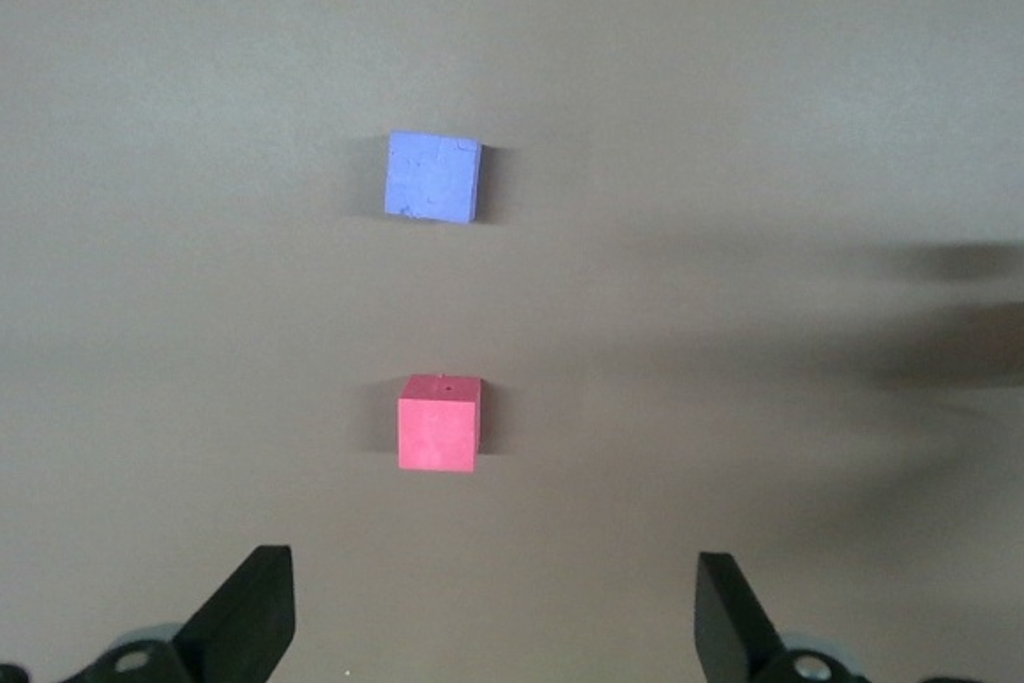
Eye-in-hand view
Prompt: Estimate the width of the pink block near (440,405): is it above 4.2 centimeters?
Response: yes

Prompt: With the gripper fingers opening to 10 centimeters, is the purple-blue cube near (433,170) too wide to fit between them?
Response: no

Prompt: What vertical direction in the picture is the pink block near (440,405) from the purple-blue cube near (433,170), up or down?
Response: down

